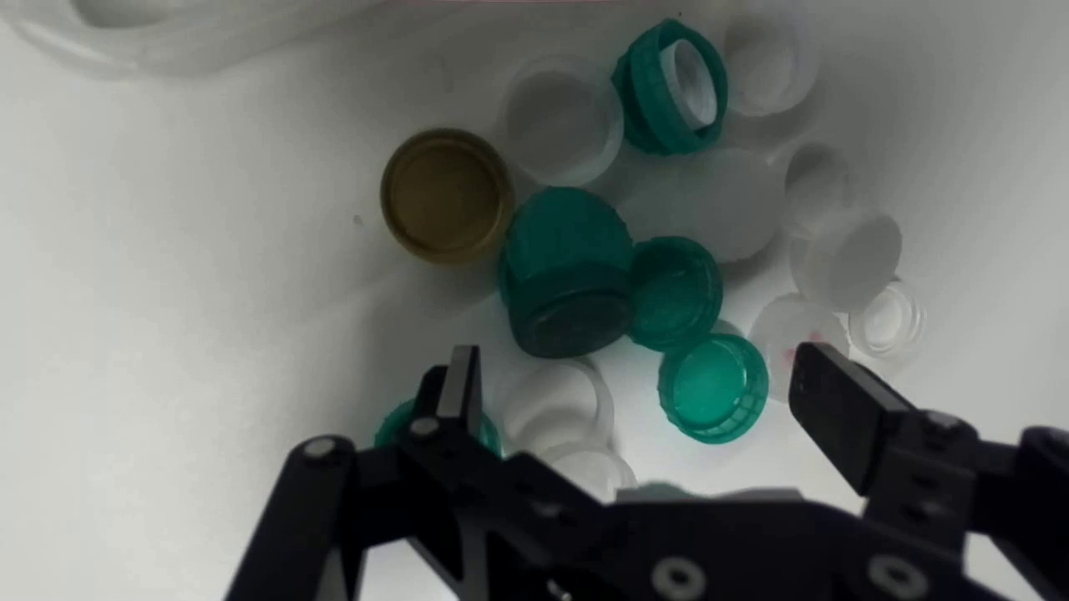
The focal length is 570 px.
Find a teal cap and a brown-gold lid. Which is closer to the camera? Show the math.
Teal cap: at (714, 374), depth ~ 21.2 cm
Brown-gold lid: at (447, 186), depth ~ 17.6 cm
Compare the depths: 17.6 < 21.2
Closer to the camera: brown-gold lid
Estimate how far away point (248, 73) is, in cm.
16.2
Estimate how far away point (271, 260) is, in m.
0.170
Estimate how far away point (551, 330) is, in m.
0.171
